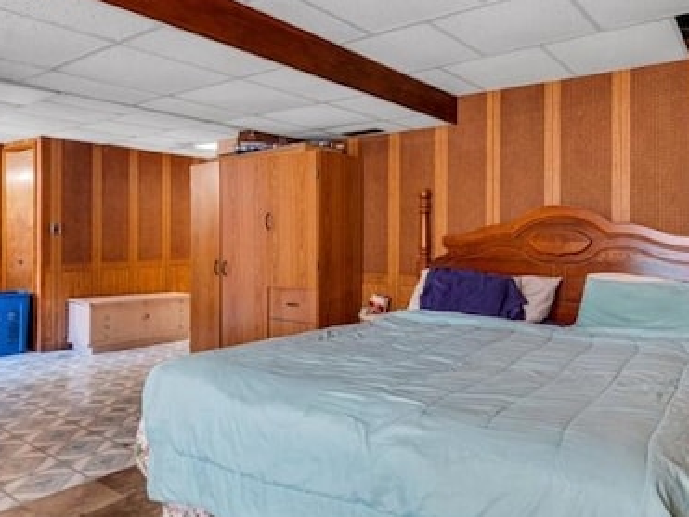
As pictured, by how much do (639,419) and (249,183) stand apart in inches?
161

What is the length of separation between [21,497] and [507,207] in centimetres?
347

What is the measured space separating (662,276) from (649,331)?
556mm

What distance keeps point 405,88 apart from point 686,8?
1804 mm

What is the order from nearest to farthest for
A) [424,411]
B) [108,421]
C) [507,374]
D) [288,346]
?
1. [424,411]
2. [507,374]
3. [288,346]
4. [108,421]

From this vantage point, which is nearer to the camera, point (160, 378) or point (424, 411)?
point (424, 411)

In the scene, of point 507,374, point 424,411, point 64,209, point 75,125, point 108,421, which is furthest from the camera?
point 64,209

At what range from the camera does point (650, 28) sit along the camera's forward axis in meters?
2.89

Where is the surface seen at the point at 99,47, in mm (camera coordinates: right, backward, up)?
(-1270, -3073, 1108)

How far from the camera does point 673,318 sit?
307 centimetres

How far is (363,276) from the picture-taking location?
17.3ft

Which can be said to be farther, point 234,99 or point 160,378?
point 234,99

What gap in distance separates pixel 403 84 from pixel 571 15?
1348 mm

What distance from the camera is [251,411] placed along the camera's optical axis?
7.31ft

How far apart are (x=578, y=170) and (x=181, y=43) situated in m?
2.70

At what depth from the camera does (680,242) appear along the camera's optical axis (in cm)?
339

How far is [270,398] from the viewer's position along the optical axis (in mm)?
2224

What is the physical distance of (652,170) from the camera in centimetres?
358

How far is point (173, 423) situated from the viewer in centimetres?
252

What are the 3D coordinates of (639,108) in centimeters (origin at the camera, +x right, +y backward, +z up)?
(195, -360, 99)

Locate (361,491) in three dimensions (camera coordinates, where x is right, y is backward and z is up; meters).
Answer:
(0.06, -1.92, -0.76)

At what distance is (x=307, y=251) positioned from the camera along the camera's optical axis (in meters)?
4.82

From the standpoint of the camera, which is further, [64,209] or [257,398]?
[64,209]
